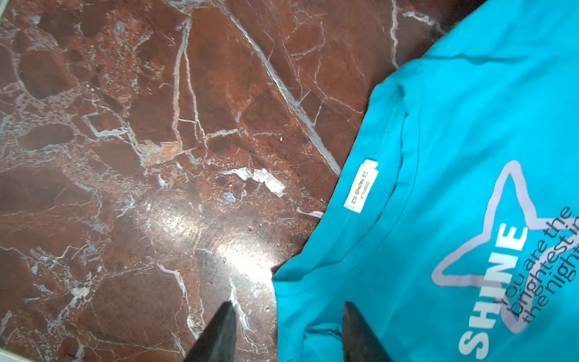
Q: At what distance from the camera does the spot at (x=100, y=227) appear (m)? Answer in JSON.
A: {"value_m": 0.219}
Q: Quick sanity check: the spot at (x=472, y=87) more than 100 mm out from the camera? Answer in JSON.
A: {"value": true}
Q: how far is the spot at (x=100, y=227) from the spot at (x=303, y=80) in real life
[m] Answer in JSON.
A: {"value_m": 0.204}
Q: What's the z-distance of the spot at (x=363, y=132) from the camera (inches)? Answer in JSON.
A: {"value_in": 8.9}
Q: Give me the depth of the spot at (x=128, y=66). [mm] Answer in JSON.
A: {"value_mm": 196}
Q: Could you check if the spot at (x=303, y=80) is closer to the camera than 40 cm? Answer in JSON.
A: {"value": true}
